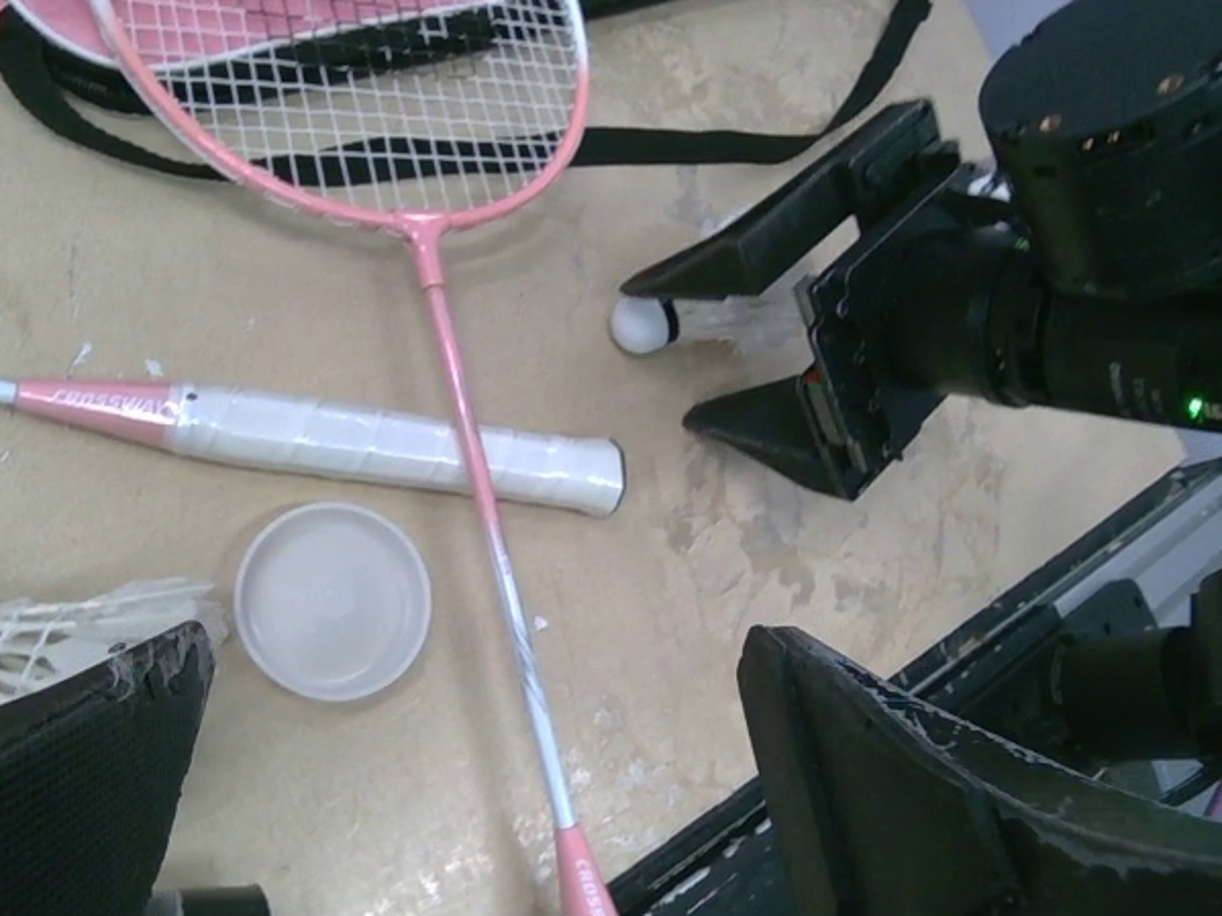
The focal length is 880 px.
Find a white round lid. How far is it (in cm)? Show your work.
Position in the image: (333, 586)
Edges: (332, 502), (332, 700)
Size in pixels = 700 - 502 = 198 px
Real size ~ 6.7 cm
Distance = focal length * real size / size in pixels = 880 * 6.7 / 198 = 29.8 cm
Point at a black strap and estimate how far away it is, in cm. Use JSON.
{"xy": [43, 72], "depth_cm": 28.1}
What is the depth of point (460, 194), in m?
0.371
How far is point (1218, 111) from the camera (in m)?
0.177
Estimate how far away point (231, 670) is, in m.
0.279
